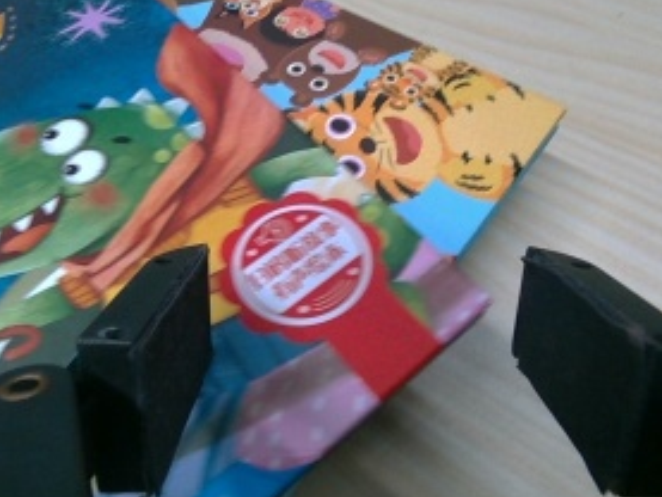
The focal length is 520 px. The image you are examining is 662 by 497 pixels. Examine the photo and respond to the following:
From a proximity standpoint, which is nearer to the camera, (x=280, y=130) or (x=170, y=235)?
(x=170, y=235)

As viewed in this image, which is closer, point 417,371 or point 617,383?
point 617,383

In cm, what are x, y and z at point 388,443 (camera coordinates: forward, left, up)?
(13.4, -1.5, -5.0)

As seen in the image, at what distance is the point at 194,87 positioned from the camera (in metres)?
0.152

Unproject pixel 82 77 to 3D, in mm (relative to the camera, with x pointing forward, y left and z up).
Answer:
(157, 77, 53)

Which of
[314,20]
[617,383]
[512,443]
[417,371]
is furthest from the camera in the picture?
[314,20]

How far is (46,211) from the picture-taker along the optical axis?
12.0 cm

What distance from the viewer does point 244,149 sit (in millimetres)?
131

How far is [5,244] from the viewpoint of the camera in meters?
0.113

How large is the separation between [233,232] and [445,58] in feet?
0.306

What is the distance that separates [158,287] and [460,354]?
0.095 m

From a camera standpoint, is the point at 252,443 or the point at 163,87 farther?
the point at 163,87

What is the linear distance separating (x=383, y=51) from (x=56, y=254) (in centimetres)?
11.3

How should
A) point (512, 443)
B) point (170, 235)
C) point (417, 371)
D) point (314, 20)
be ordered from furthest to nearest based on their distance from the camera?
1. point (314, 20)
2. point (512, 443)
3. point (170, 235)
4. point (417, 371)

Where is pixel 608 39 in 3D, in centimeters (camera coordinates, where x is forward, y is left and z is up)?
(20.7, -11.0, 8.3)

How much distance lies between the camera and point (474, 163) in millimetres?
140

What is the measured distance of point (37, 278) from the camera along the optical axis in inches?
4.16

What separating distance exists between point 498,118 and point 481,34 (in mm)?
82

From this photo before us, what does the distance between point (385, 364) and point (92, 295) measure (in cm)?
5.9

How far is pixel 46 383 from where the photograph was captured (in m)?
0.061

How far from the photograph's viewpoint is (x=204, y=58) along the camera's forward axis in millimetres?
161

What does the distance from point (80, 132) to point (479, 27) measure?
0.161 metres

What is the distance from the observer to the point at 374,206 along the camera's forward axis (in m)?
0.114
